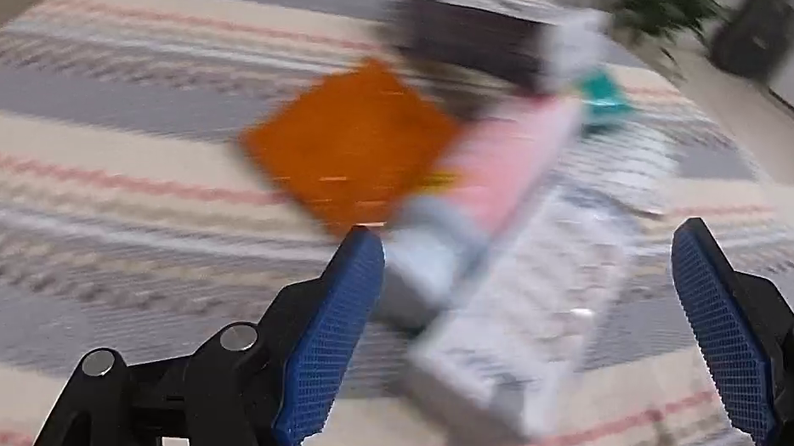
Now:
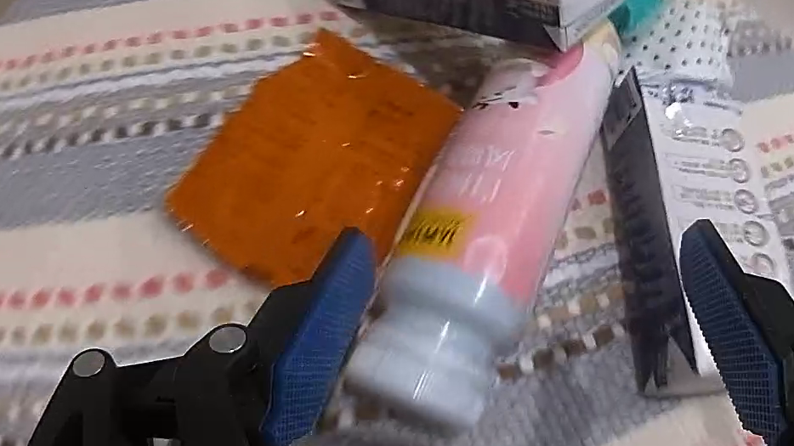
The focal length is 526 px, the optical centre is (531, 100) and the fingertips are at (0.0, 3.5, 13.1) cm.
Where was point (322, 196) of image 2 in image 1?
[355, 163]
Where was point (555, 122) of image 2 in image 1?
[531, 133]
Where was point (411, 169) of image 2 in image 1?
[420, 161]
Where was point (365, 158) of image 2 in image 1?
[390, 146]
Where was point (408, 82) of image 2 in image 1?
[427, 106]
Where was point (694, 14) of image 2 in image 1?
[653, 111]
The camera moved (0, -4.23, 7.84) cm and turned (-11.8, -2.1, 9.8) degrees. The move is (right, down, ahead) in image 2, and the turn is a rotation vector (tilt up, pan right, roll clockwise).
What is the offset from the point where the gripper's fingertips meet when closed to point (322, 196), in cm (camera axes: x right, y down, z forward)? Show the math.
In image 1: (355, 163)
Lens distortion: small
With the camera's turn undone = (355, 163) rotated by (11.8, 2.1, -9.8) degrees = (381, 82)
Shift in y = 82 − 196 = -114 px
Pixels from centre = 82 − 100 = -18 px
Depth = (focal length × move down − pixels from centre × move ahead) ÷ shift = (526 × (-4.23) − (-18) × 7.84) ÷ (-114) = (-2224.98 − (-141.12)) ÷ (-114) = -2083.86 ÷ (-114) = 18.3 cm
Right of the camera ≈ -7.8 cm
Down from the camera ≈ 3.6 cm
From the fingertips = (right, down, depth) − fingertips = (-7.8, 3.6, 18.3) − (0.0, 3.5, 13.1) = (-7.8, 0.1, 5.2) cm
Would the fingertips close on that exact spot? no
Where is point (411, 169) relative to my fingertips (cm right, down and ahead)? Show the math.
In image 1: (420, 161)
Lens distortion: small
With the camera's turn undone = (420, 161) rotated by (11.8, 2.1, -9.8) degrees = (443, 69)
Shift in y = 69 − 169 = -100 px
Pixels from centre = 69 − 100 = -31 px
Depth = (focal length × move down − pixels from centre × move ahead) ÷ shift = (526 × (-4.23) − (-31) × 7.84) ÷ (-100) = (-2224.98 − (-243.04)) ÷ (-100) = -1981.94 ÷ (-100) = 19.8 cm
Right of the camera = (x − centre x) × depth ÷ focal length = (411 − 531) × 19.8 ÷ 526 = -4.5 cm
Down from the camera = (y − centre y) × depth ÷ focal length = (169 − 100) × 19.8 ÷ 526 = 2.6 cm
From the fingertips = (right, down, depth) − fingertips = (-4.5, 2.6, 19.8) − (0.0, 3.5, 13.1) = (-4.5, -0.9, 6.7) cm
Would the fingertips close on that exact spot? no
